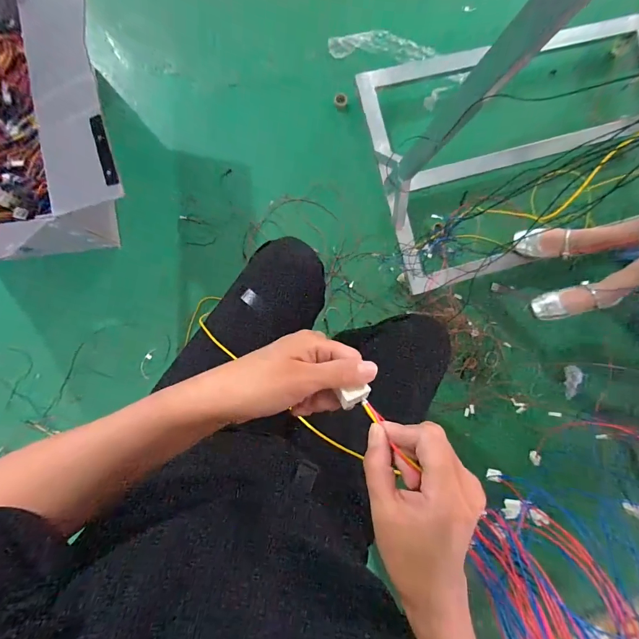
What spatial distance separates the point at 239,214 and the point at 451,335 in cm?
73.2

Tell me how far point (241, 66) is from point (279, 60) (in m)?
0.114

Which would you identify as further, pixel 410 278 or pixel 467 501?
pixel 410 278

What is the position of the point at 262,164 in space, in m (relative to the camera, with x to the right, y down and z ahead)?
(-0.184, -0.500, 1.114)

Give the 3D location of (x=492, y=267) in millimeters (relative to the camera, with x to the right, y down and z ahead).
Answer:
(543, -164, 1087)

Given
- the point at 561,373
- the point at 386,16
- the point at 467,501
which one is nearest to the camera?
the point at 467,501

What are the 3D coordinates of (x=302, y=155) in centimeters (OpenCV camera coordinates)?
(-5.6, -53.6, 112.8)

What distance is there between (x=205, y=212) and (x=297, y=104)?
44.2cm

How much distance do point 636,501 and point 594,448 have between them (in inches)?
4.07

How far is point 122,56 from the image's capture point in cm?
94.1

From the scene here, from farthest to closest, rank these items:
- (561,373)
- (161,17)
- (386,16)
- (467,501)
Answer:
(561,373)
(386,16)
(161,17)
(467,501)

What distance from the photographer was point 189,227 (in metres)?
1.016

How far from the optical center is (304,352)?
0.846 feet

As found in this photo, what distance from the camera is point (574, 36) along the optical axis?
1.056 metres

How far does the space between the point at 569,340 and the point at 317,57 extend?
3.862 ft

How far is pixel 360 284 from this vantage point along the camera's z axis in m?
1.057

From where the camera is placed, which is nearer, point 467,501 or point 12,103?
point 467,501

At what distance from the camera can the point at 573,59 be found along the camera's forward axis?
3.481 feet

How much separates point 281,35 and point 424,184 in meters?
0.592

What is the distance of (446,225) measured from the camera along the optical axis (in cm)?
101.5

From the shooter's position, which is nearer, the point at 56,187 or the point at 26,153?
the point at 56,187

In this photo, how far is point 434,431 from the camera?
8.59 inches

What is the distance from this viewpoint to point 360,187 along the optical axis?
114.6cm
